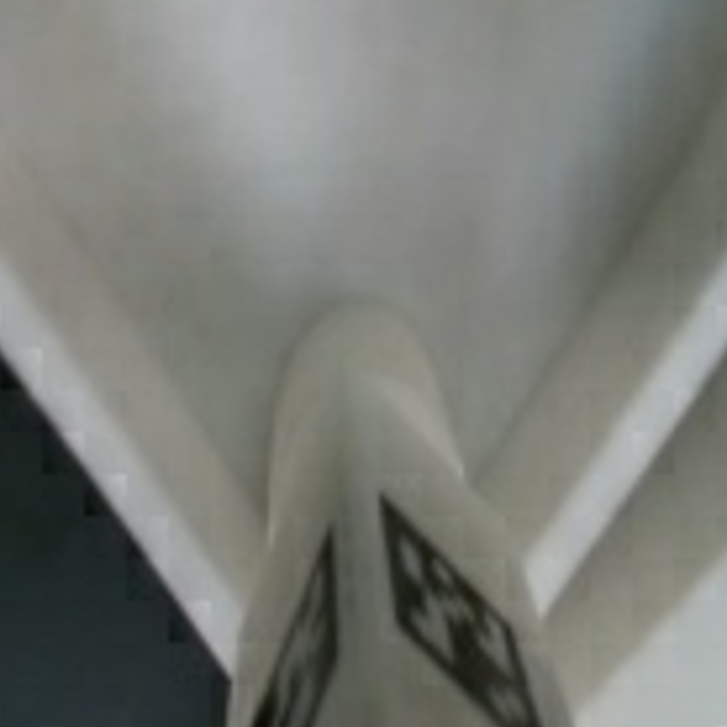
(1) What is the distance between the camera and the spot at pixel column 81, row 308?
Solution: about 13.9 cm
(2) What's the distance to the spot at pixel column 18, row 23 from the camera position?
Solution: about 14.2 cm
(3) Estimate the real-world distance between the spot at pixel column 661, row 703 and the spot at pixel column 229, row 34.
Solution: about 9.9 cm
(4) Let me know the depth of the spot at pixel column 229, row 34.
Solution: about 14.5 cm
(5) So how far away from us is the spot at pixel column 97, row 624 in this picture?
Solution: about 16.4 cm
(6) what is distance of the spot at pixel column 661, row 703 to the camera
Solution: about 14.4 cm
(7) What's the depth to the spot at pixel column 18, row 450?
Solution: about 15.6 cm
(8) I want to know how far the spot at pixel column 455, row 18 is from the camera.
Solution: about 14.7 cm
